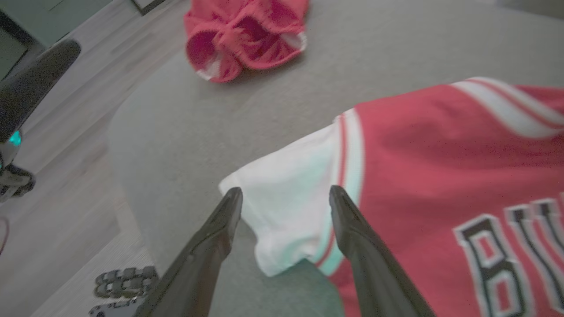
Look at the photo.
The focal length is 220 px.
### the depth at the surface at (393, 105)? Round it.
15 centimeters

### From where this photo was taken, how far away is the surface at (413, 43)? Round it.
23 centimeters

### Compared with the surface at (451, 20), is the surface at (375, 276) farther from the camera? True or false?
false

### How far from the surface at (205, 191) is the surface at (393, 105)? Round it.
19 centimeters

